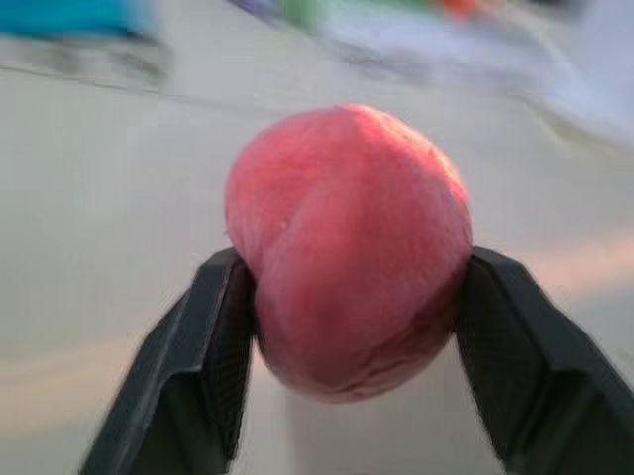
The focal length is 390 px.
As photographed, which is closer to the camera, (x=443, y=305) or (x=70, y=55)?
(x=443, y=305)

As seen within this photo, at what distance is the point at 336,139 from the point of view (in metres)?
0.075

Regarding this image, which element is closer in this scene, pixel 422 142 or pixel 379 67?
pixel 422 142

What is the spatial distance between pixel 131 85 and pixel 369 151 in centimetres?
21.7

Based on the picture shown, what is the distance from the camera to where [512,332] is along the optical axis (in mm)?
65

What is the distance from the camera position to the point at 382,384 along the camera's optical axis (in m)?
0.079

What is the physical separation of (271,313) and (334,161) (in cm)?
3.1

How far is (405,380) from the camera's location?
0.083 m

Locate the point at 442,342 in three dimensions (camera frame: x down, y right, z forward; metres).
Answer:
(0.023, 0.028, 0.085)

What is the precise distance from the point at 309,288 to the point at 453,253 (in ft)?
0.098

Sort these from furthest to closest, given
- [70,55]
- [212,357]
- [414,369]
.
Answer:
[70,55] → [414,369] → [212,357]

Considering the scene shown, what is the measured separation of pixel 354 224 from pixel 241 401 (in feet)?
0.134

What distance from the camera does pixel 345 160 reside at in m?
0.073

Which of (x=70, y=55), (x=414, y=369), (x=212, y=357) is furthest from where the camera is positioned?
(x=70, y=55)

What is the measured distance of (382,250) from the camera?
0.068 m

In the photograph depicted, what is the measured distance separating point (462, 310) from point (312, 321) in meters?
0.035

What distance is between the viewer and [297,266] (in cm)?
6.9

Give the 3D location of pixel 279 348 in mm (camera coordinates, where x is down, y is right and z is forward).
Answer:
(21, -6, 74)

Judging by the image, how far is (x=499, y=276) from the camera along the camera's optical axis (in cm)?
7.2

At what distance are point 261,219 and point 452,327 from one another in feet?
0.156

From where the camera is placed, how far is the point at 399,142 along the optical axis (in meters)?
0.076

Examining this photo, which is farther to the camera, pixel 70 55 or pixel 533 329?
pixel 70 55

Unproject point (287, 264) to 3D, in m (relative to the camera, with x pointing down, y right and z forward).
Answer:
(0.005, -0.004, 0.071)
